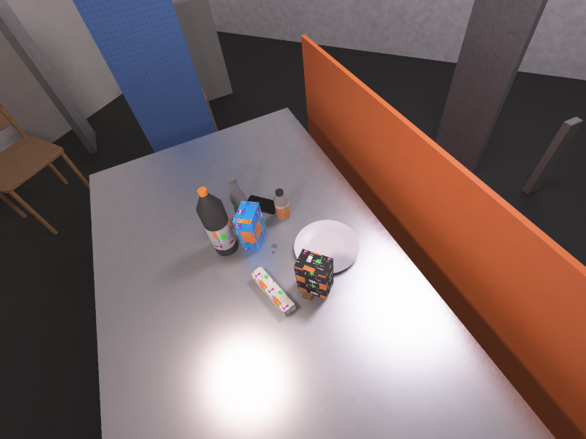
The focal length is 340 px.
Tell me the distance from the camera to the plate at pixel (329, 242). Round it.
124 cm
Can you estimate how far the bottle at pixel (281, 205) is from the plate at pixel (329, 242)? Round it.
23 cm
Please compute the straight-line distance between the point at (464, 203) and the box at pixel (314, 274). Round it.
48 cm
